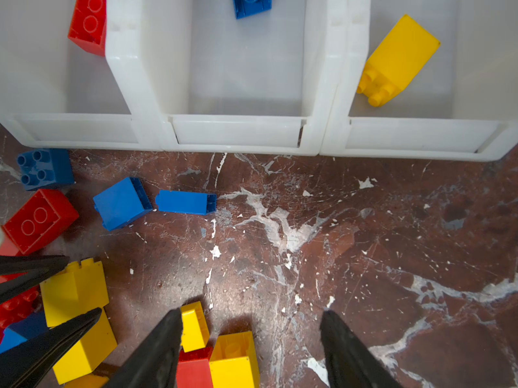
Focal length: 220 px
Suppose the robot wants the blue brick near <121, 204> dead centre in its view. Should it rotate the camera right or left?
Left.
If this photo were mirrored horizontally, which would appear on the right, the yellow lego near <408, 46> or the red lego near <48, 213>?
The red lego.
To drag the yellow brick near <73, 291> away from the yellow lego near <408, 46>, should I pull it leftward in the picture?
Yes.
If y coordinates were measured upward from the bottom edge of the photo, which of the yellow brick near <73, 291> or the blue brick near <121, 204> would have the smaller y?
The yellow brick.
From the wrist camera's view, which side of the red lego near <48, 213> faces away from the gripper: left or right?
Left.
